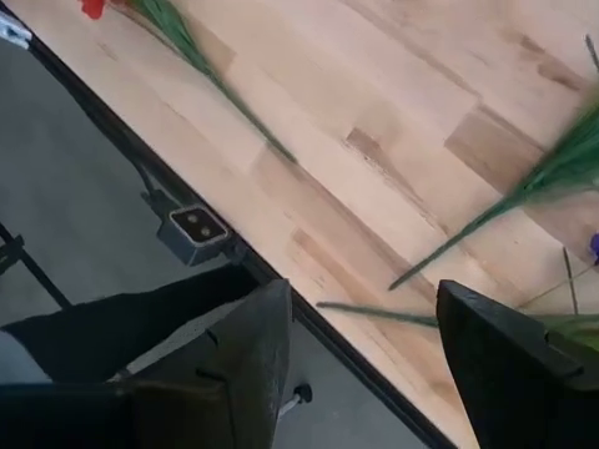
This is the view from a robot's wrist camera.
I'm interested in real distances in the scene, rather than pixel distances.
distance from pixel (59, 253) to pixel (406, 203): 196.7 cm
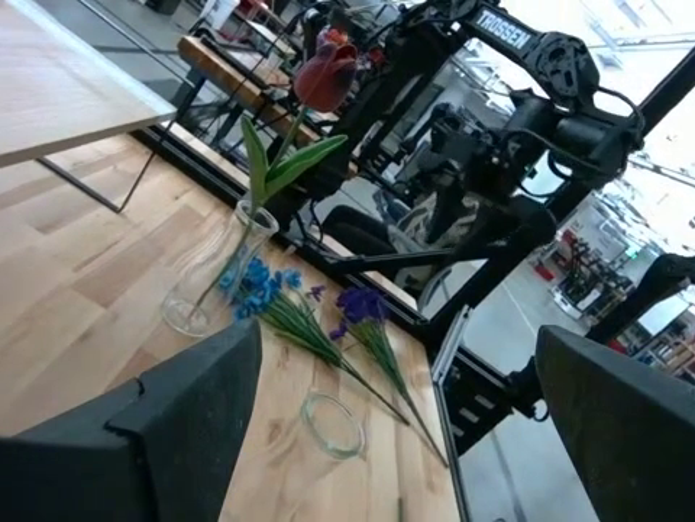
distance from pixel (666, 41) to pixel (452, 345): 430.5 cm
